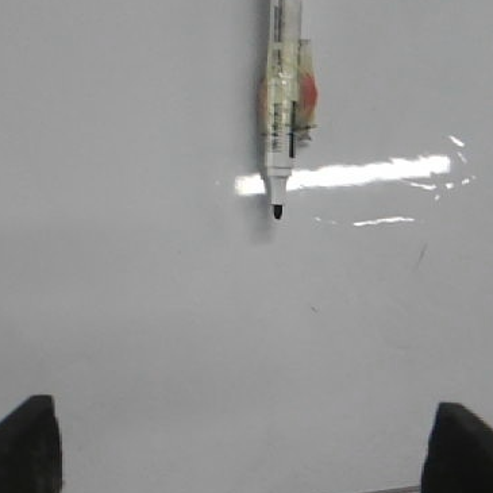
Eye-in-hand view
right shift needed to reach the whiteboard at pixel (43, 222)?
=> no
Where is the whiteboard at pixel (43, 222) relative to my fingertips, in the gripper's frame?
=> left: 9.9 cm, then down: 3.1 cm, then forward: 22.8 cm
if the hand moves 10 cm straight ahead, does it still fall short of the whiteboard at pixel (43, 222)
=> yes
